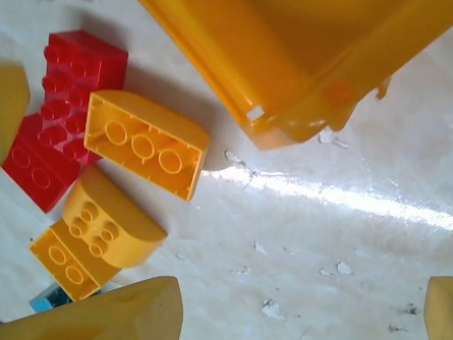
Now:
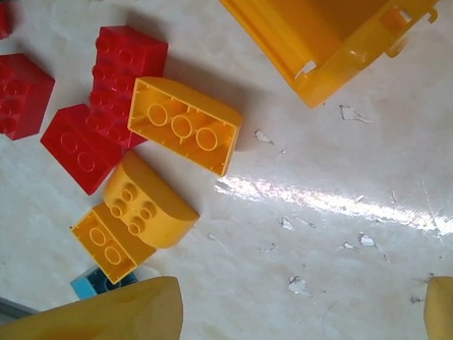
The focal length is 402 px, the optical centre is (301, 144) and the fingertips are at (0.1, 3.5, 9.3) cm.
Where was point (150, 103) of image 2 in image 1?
[108, 120]
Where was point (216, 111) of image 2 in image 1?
[179, 132]
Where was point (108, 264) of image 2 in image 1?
[69, 283]
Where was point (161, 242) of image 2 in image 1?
[125, 262]
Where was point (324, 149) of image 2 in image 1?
[299, 173]
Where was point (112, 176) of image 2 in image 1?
[70, 194]
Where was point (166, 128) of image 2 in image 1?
[126, 147]
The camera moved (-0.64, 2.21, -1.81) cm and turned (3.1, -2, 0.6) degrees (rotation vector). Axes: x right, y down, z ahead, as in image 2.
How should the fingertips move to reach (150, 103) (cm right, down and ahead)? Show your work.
Match in image 1: (108, 120)
Lens distortion: small
Corrected for the turn = (108, 120) rotated by (-3.1, 2, -0.6) degrees = (125, 144)
Parallax in y = 144 - 103 = 41 px
Pixels from centre = 144 - 144 = 0 px
Depth = (focal length * move down - pixels from centre * move ahead) / parallax = (402 * 2.21 - 0 * (-1.81)) / 41 = (888.42 - 0) / 41 = 888.42 / 41 = 21.7 cm
Right of the camera = (x - centre x) * depth / focal length = (150 - 301) * 21.7 / 402 = -8.2 cm
Down from the camera = (y - centre y) * depth / focal length = (103 - 144) * 21.7 / 402 = -2.2 cm
Offset = (right, down, depth) - fingertips = (-8.2, -2.2, 21.7) - (0.1, 3.5, 9.3) = (-8.3, -5.7, 12.4) cm
Between the fingers? no
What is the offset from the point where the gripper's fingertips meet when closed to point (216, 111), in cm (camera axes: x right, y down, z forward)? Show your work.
Match in image 1: (179, 132)
Lens distortion: small
Corrected for the turn = (179, 132) rotated by (-3.1, 2, -0.6) degrees = (194, 155)
Parallax in y = 155 - 111 = 44 px
Pixels from centre = 155 - 144 = 11 px
Depth = (focal length * move down - pixels from centre * move ahead) / parallax = (402 * 2.21 - 11 * (-1.81)) / 44 = (888.42 - (-19.91)) / 44 = 908.33 / 44 = 20.6 cm
Right of the camera = (x - centre x) * depth / focal length = (216 - 301) * 20.6 / 402 = -4.4 cm
Down from the camera = (y - centre y) * depth / focal length = (111 - 144) * 20.6 / 402 = -1.7 cm
Offset = (right, down, depth) - fingertips = (-4.4, -1.7, 20.6) - (0.1, 3.5, 9.3) = (-4.5, -5.2, 11.3) cm
Between the fingers? no
